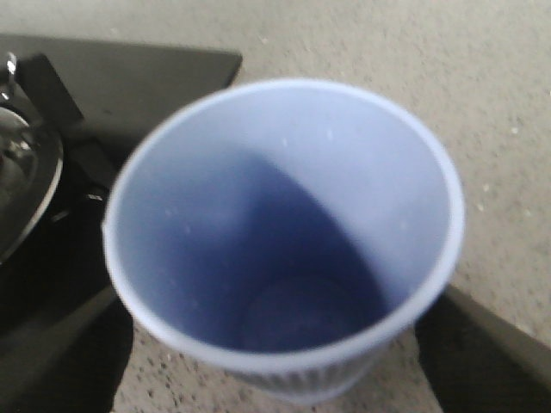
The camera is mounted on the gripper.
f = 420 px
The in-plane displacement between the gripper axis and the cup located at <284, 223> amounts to 0.2 cm right and 0.4 cm up.
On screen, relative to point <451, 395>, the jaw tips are higher.
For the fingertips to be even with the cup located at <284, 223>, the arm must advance 5.2 cm.
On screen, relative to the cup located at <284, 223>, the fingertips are lower.
